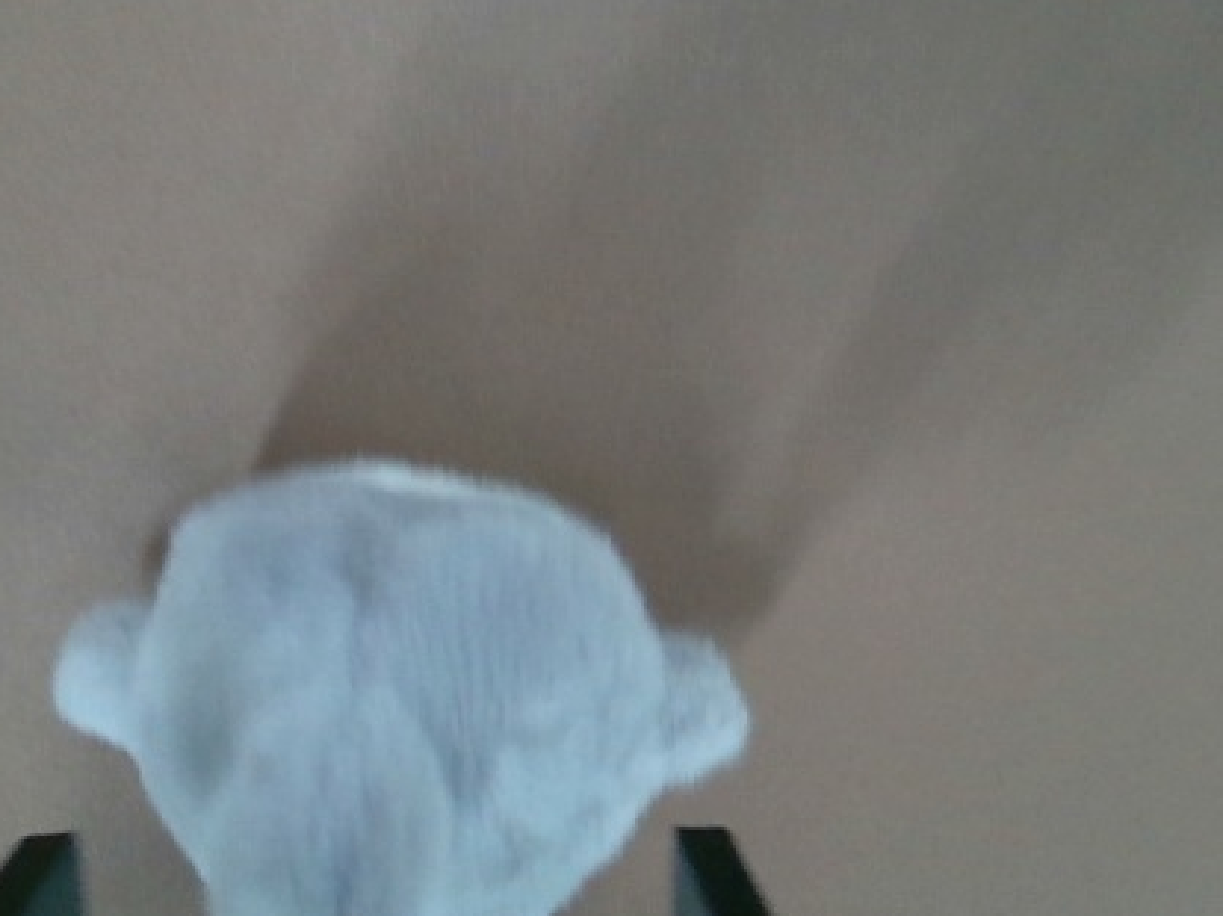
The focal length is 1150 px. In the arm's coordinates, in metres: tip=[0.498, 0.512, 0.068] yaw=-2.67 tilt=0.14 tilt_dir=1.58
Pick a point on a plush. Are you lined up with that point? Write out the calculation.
Plush: pixel (397, 698)
Spot straight below the gripper: (377, 861)
Offset right in the picture ≈ 0.003 m
Offset up in the picture ≈ 0.025 m
Picture right, in the arm's axes = (cos(yaw), sin(yaw)) = (cos(-2.67), sin(-2.67)) = (-0.891, -0.454)
Picture up, in the arm's axes = (-sin(yaw), cos(yaw)) = (0.454, -0.891)
Move = offset right * picture right + offset up * picture up = 0.003 * (-0.891, -0.454) + 0.025 * (0.454, -0.891) = (0.009, -0.024) m
Target = tip + move = (0.498, 0.512) + (0.009, -0.024) = (0.507, 0.488) m
Distance to move = sqrt(0.009^2 + (-0.024)^2) = 0.026 m
Lined up (within 0.02 m)? 0.026 >= 0.02, so no
